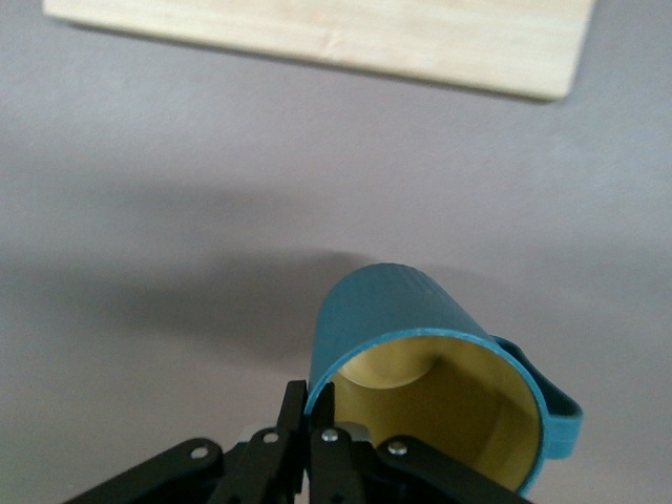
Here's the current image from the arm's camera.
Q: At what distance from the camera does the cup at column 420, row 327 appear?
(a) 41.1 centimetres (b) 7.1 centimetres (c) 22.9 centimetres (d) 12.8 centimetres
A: d
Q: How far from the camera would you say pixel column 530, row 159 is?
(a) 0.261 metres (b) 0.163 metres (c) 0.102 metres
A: a
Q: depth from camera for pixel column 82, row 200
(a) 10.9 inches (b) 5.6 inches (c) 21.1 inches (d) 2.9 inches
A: a
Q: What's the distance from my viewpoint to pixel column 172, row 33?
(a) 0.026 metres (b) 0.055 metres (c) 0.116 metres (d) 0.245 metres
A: d
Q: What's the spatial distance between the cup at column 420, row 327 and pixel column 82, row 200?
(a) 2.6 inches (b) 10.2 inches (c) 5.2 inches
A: b
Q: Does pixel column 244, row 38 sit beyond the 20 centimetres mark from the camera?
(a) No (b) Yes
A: b
